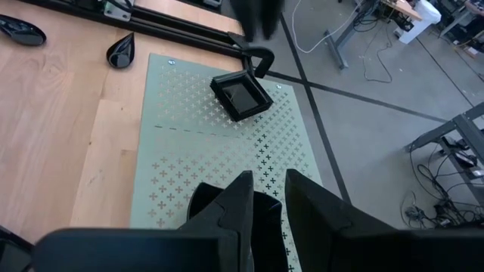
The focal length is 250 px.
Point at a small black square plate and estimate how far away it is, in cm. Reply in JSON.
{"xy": [244, 98], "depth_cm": 33.0}
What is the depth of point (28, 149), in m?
0.344
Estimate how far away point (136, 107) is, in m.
0.451
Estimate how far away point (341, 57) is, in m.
2.744
